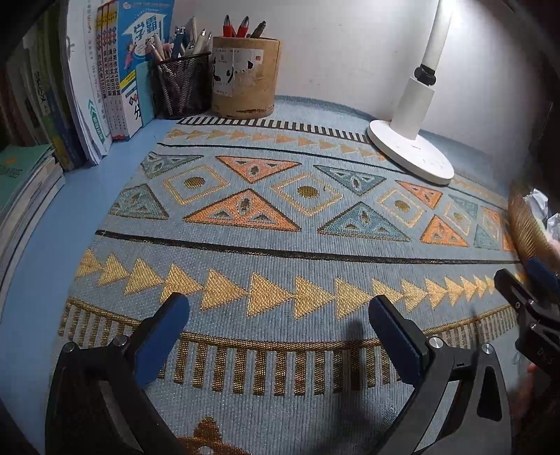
nearest to cam (the point at [320, 284]|the point at [363, 217]) = point at [320, 284]
Euclidean distance the point at [419, 324] to the point at [269, 403] (cm) = 10.9
the point at [269, 403] depth (cm) = 8.4
depth reading for the point at [100, 284] (cm) = 10.6
